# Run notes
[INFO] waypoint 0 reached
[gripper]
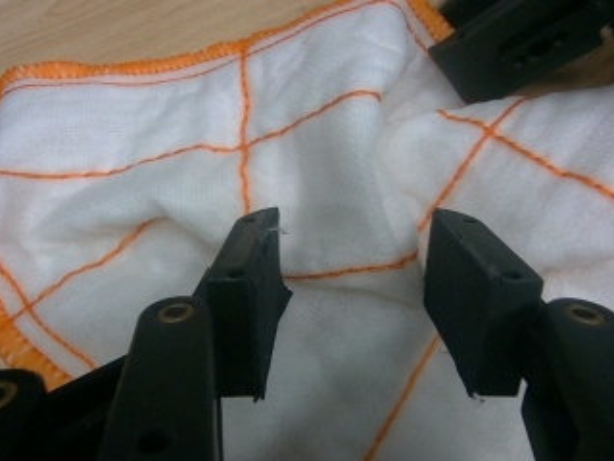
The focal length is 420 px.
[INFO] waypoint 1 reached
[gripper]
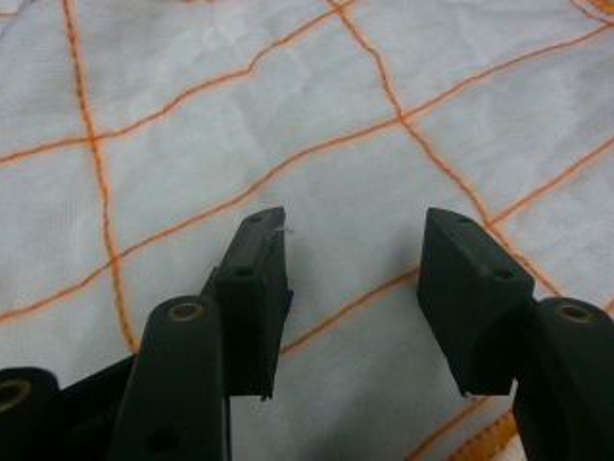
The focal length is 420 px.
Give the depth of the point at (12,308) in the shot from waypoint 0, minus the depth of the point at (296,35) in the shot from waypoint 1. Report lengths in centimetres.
-5.4 cm.
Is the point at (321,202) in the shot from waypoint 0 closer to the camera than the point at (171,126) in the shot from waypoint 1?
Yes.
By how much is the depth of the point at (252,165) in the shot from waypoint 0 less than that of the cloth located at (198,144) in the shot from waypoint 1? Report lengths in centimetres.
2.5 cm.
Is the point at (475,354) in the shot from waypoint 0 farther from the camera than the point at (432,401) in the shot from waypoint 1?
No.
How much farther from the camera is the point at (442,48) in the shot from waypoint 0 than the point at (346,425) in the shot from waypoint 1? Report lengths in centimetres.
2.6 cm.
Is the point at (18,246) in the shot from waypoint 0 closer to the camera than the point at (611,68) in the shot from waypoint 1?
Yes.
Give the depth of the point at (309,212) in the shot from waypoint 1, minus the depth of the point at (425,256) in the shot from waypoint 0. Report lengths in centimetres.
2.5 cm.
